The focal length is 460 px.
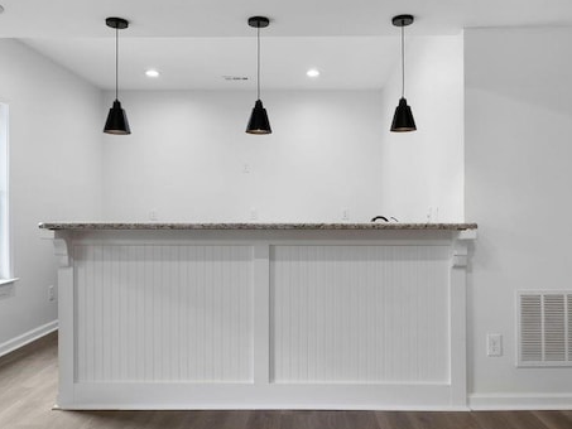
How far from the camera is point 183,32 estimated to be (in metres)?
2.68

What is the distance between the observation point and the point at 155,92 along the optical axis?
211 inches

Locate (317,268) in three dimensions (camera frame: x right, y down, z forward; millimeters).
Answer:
(179, 301, 2578)

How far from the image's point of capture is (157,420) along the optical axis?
8.06 ft

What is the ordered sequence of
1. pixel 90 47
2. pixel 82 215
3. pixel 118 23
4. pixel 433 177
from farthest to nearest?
1. pixel 82 215
2. pixel 90 47
3. pixel 433 177
4. pixel 118 23

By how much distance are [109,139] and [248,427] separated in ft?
13.3

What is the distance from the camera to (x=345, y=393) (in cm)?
256

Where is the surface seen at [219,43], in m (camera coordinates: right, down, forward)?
(-0.56, -1.45, 3.82)

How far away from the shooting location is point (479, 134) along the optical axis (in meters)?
2.54

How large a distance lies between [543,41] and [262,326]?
226 cm

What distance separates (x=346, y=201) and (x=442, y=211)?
2.41 meters

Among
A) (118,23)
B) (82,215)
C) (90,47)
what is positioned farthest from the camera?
(82,215)

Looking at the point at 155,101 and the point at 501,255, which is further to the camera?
the point at 155,101

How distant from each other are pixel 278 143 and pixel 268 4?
3039 mm

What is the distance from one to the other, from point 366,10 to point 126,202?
391cm

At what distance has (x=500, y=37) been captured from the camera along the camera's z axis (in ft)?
8.31

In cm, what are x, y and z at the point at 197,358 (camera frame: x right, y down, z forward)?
(-49, 81, 259)

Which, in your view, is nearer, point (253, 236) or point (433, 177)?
point (253, 236)

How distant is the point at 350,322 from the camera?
2.58 meters

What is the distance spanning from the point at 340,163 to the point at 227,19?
303 centimetres

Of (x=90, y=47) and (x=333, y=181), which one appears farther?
(x=333, y=181)

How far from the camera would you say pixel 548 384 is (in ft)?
8.41

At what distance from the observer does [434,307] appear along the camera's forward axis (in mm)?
2566
